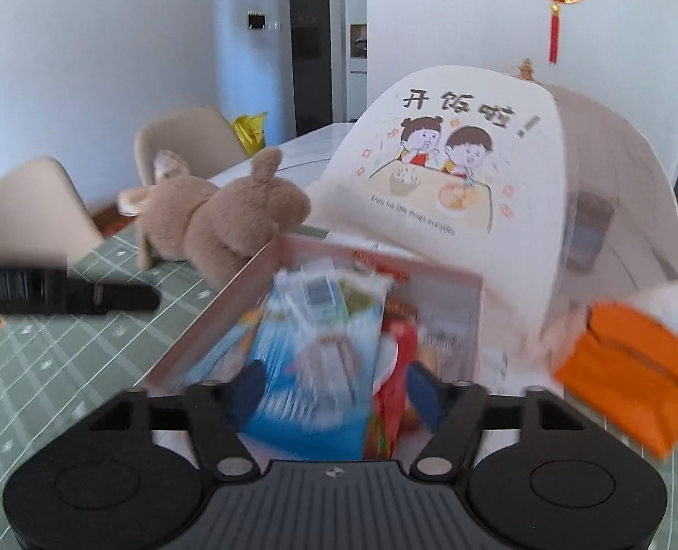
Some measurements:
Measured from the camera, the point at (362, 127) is 44 centimeters away.
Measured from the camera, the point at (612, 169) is 36 centimeters away.
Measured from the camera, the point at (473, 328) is 25 centimeters away.
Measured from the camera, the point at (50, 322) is 32 centimeters away.
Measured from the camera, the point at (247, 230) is 31 centimeters away.
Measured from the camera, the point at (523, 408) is 7 centimeters away.
